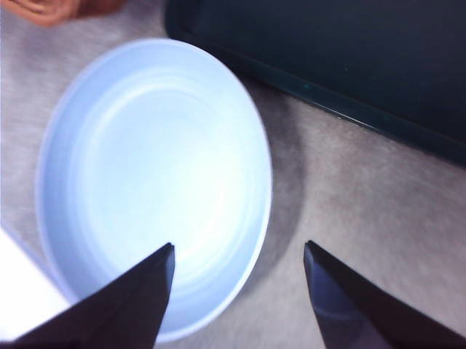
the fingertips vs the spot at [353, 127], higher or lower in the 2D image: Lower
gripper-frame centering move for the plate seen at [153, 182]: Left by 2.5 inches and down by 0.9 inches
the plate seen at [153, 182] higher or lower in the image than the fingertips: Higher
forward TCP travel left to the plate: 4.9 inches
